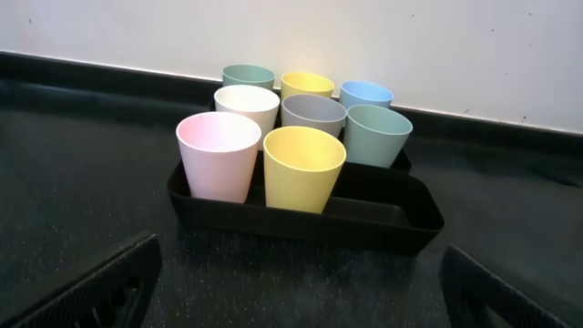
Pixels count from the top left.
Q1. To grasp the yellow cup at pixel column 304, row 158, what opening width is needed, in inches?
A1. I'd say 2.7 inches.

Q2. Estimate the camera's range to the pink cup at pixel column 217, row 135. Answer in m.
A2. 0.311 meters or so.

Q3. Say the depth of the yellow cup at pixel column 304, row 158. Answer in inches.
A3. Estimated at 12.7 inches.

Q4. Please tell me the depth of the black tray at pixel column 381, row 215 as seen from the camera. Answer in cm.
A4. Maybe 34.6 centimeters.

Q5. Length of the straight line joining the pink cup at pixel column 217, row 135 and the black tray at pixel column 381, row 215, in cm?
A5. About 20.8 centimeters apart.

